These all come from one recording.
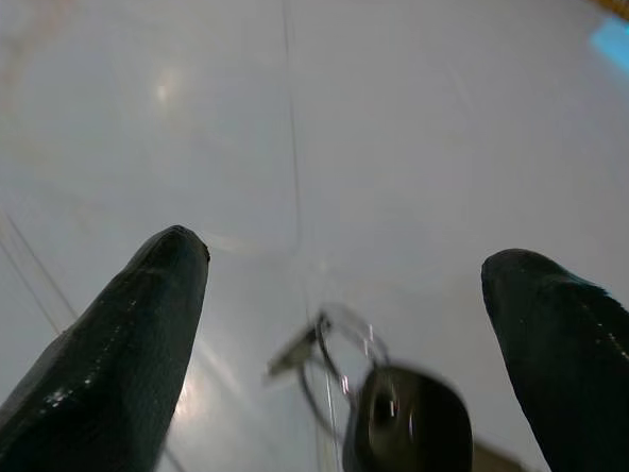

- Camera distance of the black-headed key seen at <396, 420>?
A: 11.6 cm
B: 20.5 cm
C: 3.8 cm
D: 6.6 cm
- A
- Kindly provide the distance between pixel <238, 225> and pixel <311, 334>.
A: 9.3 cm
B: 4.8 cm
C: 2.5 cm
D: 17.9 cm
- B
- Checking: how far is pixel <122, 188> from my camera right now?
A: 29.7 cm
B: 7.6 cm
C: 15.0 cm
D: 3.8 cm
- C
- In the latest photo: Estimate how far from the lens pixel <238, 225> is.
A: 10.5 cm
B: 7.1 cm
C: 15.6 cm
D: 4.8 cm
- C
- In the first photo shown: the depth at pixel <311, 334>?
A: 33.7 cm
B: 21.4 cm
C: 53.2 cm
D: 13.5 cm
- D
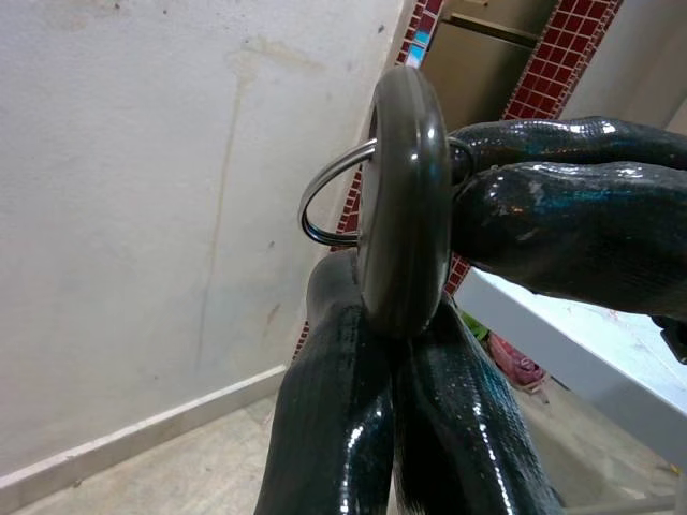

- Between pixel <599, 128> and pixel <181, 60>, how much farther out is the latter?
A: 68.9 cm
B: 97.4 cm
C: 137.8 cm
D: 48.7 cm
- D
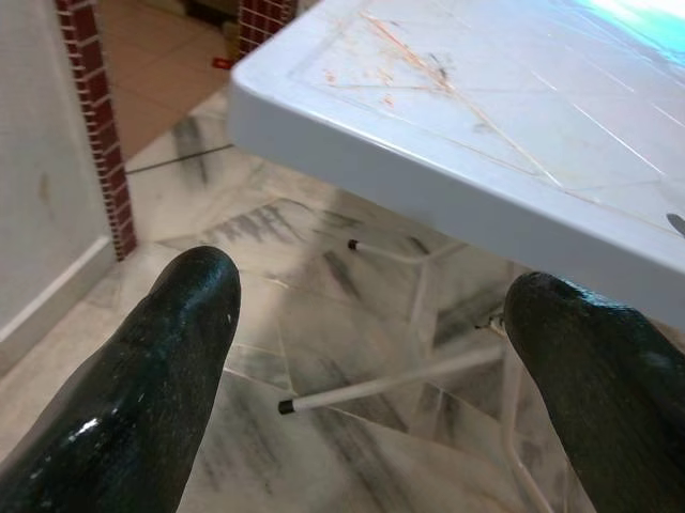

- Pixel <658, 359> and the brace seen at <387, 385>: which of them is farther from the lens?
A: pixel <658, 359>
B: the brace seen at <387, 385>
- B
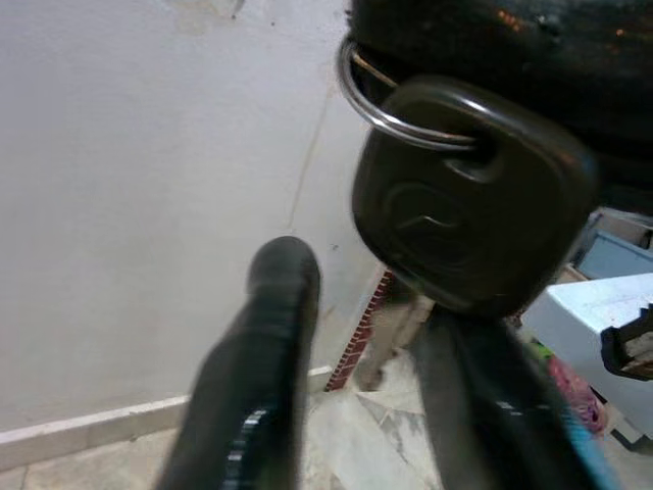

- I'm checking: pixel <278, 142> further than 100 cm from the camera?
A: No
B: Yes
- A
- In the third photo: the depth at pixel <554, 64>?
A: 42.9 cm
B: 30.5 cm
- A
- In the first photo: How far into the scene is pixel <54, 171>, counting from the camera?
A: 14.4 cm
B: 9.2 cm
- A
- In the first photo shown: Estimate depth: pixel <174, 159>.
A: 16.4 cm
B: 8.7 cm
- A
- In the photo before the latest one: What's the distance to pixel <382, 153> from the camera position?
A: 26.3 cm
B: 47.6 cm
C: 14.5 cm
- A
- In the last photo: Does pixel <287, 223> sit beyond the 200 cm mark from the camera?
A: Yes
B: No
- B
